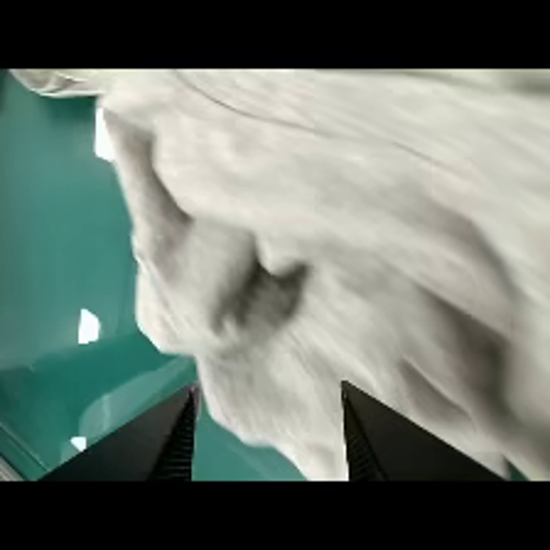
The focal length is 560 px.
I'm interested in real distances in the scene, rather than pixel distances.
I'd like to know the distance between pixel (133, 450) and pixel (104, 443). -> roughly 0.9 centimetres
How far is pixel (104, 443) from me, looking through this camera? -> roughly 12.6 centimetres
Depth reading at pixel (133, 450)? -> roughly 12.2 centimetres
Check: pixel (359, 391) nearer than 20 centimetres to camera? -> yep
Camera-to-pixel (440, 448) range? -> roughly 11.8 centimetres
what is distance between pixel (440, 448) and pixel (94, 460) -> roughly 7.2 centimetres
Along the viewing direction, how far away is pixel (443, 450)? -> roughly 11.7 centimetres
